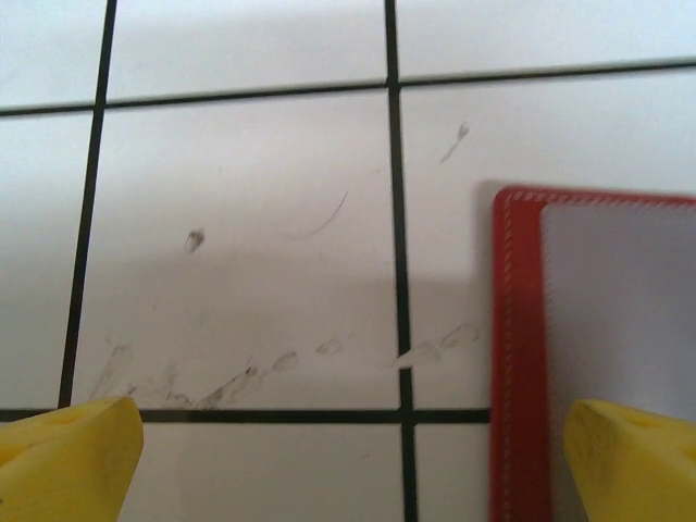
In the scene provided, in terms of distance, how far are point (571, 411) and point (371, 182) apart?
0.260 feet

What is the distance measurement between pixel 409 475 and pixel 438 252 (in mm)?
61

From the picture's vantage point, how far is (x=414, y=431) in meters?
0.114

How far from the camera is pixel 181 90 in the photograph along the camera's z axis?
0.143 m

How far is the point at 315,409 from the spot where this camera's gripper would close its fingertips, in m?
0.027

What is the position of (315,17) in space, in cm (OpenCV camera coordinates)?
(-1.0, -8.3, 14.4)

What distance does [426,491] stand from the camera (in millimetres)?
111

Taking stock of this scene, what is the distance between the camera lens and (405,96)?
13.5 centimetres

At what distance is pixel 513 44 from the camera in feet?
0.442

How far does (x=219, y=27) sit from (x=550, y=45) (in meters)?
0.109

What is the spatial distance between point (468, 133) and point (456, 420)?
0.083 metres

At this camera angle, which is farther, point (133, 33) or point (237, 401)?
point (133, 33)

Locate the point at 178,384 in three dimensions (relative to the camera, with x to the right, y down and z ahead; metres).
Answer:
(-0.048, 0.035, 0.123)

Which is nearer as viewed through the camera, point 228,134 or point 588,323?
point 588,323

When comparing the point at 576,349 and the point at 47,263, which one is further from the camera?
the point at 47,263

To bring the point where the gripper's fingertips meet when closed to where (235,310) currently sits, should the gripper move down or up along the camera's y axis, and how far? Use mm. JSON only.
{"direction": "up", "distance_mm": 20}

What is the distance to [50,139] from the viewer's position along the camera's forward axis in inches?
5.69

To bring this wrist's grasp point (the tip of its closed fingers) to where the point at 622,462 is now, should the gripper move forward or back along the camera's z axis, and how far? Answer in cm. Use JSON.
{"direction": "back", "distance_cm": 1.8}

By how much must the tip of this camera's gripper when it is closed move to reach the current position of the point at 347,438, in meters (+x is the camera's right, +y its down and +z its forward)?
(-0.001, 0.013, 0.022)

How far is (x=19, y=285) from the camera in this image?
5.29 inches

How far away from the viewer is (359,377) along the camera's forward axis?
118 millimetres

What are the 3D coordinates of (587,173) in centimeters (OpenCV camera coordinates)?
(7.0, -2.6, 12.4)

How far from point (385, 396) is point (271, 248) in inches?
2.11

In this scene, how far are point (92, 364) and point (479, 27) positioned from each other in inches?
6.25

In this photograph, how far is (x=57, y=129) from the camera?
14.5 cm
